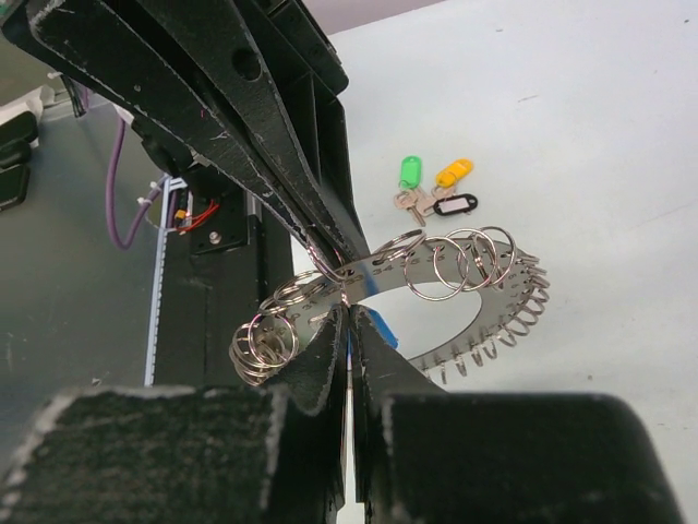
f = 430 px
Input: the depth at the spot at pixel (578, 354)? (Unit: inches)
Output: Roughly 14.5 in.
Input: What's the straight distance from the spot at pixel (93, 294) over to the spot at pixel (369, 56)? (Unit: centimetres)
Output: Roughly 48.7 cm.
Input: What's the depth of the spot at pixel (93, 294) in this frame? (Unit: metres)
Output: Roughly 0.510 m.
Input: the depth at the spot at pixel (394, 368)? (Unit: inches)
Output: Roughly 3.5 in.
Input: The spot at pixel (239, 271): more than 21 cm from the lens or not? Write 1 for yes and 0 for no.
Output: 1
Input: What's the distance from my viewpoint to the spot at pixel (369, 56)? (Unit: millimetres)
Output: Roughly 613 mm.
